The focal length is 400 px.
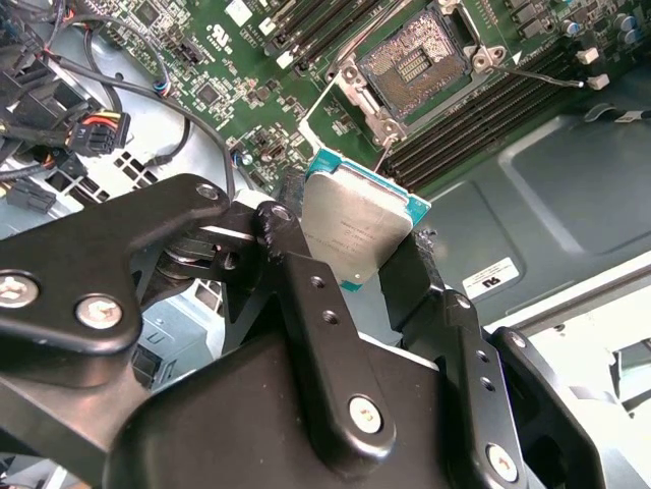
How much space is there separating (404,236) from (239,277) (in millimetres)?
63

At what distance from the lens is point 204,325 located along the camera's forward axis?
29.8 cm

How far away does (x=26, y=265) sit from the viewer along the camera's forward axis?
0.208 ft

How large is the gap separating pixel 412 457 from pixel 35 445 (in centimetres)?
5.8

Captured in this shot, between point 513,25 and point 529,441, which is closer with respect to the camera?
point 529,441

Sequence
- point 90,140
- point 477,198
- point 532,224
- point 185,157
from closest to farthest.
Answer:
point 90,140, point 532,224, point 477,198, point 185,157

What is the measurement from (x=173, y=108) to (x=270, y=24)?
0.087 metres

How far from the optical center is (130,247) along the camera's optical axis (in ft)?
0.254

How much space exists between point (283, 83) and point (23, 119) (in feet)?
0.501

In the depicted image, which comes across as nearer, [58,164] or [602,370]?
[58,164]

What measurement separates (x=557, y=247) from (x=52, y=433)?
8.93 inches

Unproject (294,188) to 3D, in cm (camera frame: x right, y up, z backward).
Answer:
(-1.0, 1.8, -13.3)

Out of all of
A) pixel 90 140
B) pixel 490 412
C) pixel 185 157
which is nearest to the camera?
pixel 490 412

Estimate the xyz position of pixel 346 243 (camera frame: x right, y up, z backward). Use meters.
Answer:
(0.008, -0.001, -0.150)

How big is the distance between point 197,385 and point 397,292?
0.088 meters

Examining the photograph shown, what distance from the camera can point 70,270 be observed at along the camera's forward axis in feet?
0.217

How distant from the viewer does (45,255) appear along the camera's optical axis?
0.066 metres

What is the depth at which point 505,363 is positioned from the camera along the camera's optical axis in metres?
0.107

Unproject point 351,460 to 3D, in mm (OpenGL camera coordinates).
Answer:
(4, -32, -59)

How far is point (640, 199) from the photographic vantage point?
0.665 ft

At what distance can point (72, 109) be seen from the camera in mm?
223

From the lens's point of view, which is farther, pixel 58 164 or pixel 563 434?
pixel 58 164

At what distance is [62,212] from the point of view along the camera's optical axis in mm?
244
